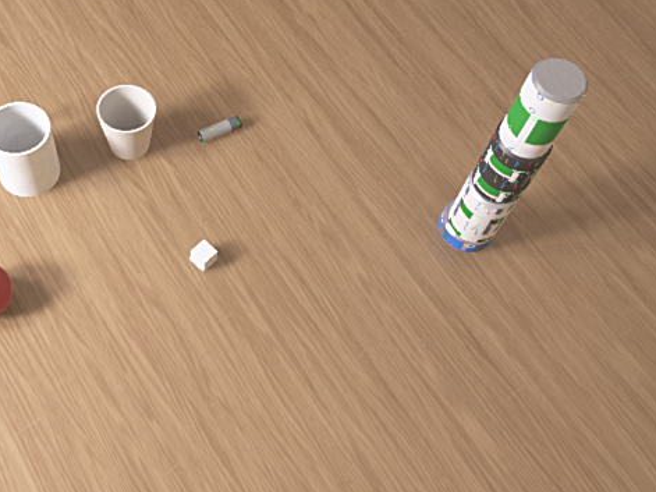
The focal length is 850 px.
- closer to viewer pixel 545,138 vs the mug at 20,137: pixel 545,138
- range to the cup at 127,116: 4.3 ft
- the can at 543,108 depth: 3.3 ft
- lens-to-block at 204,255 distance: 4.0 ft
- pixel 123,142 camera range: 4.1 ft
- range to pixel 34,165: 3.9 ft
